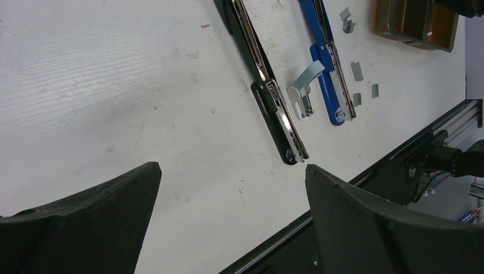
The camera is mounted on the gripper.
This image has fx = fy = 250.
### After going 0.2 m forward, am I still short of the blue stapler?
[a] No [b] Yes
[b] Yes

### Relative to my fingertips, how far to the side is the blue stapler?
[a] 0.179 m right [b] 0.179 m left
[a] 0.179 m right

